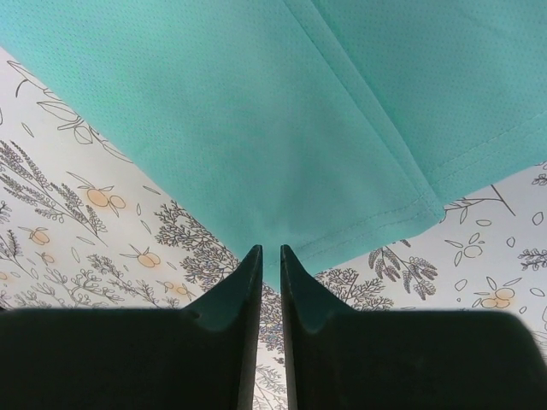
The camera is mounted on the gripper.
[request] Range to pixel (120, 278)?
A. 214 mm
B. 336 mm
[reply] A. 214 mm
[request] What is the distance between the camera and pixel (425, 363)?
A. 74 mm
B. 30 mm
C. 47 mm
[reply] B. 30 mm
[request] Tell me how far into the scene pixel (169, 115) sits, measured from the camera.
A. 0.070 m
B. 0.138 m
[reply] B. 0.138 m
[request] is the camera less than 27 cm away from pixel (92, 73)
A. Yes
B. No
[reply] A. Yes
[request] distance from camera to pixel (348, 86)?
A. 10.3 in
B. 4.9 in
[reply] B. 4.9 in
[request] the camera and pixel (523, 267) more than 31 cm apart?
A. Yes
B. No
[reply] B. No
